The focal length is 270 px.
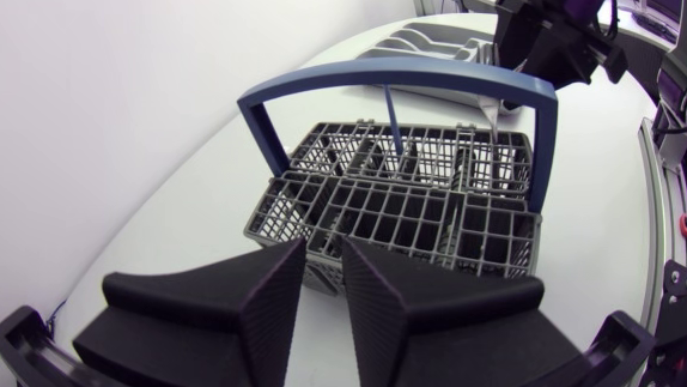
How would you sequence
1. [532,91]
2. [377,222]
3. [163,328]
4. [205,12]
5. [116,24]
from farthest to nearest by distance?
1. [205,12]
2. [116,24]
3. [377,222]
4. [532,91]
5. [163,328]

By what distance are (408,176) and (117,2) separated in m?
0.658

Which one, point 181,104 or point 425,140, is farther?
point 181,104

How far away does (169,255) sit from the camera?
39.2cm

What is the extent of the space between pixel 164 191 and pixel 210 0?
48.0cm

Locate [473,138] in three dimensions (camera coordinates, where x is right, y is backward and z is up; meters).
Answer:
(0.112, -0.210, 0.045)

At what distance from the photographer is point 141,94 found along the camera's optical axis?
452 mm

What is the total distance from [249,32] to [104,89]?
40.4 centimetres

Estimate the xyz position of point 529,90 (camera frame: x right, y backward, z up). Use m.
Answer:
(0.087, -0.097, 0.045)

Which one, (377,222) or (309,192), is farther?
(309,192)

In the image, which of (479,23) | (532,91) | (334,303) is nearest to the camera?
(532,91)

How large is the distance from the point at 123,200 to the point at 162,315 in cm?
67.2

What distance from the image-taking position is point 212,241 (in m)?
0.388

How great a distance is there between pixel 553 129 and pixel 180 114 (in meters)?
0.683

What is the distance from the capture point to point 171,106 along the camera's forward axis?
52.1 centimetres

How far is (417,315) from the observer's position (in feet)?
0.136

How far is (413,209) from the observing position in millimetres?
186

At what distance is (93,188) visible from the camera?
424 mm

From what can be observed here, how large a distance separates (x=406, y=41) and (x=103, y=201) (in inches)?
33.31

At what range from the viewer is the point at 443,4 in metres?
1.150

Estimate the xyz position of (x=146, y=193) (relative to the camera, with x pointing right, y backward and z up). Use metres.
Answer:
(-0.481, -0.540, -0.010)

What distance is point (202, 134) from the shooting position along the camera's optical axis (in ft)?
2.008

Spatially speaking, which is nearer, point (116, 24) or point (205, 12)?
point (116, 24)
